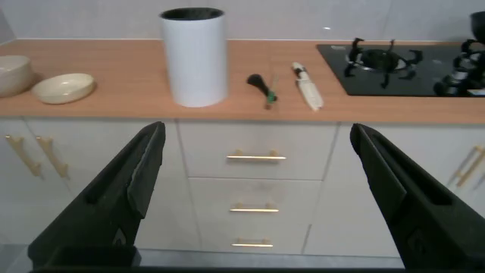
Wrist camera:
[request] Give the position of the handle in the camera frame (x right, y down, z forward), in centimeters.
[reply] -57.3, 1.5, 62.5
